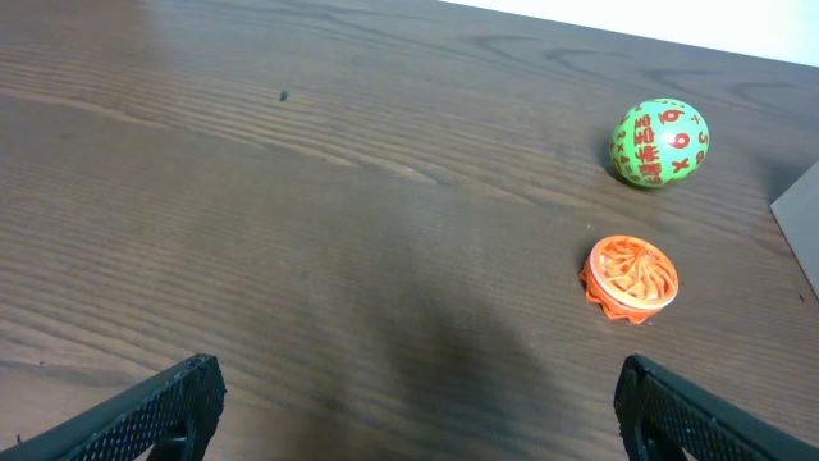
On the horizontal axis of the image, the orange disc toy is positioned relative to the gripper on the right.
Direction to move the gripper sideways, toward the green ball: right.
The orange disc toy is the target; the vertical direction the green ball needs to travel in the image is down.
